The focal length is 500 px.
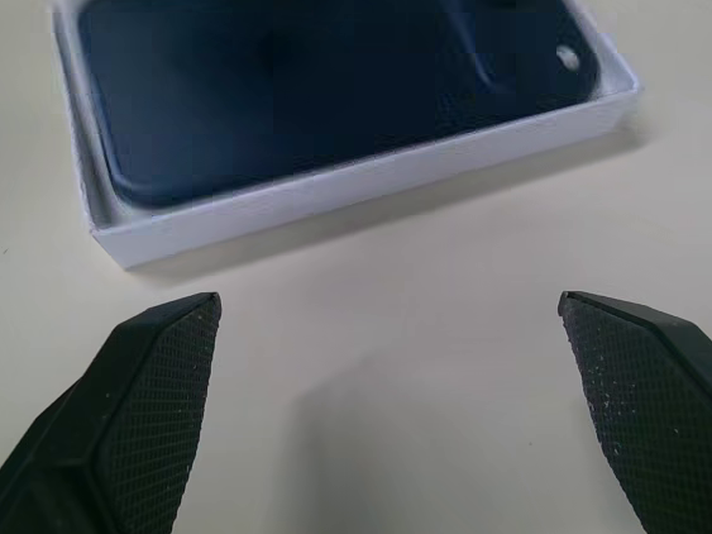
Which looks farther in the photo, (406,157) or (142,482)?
(406,157)

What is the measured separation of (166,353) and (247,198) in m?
0.083

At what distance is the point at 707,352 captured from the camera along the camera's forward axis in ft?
0.225

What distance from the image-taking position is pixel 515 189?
18.0 cm

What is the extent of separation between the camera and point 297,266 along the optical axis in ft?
0.524

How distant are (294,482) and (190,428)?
0.184 ft

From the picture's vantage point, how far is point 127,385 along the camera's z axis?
0.063 metres

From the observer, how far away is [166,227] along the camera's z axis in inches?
5.73

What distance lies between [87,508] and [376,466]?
89mm

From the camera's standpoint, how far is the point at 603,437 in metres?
0.085

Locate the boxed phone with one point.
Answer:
(318,79)

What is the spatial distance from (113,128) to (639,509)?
16.6 cm

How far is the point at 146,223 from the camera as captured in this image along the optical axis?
0.464 ft

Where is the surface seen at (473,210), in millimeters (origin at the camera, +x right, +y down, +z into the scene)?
(41, -20, 175)

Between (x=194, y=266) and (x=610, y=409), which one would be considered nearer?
(x=610, y=409)

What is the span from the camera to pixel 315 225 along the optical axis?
167 millimetres

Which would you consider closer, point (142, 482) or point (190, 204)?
point (142, 482)

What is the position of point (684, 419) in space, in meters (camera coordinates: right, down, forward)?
(0.043, 0.020, 0.065)
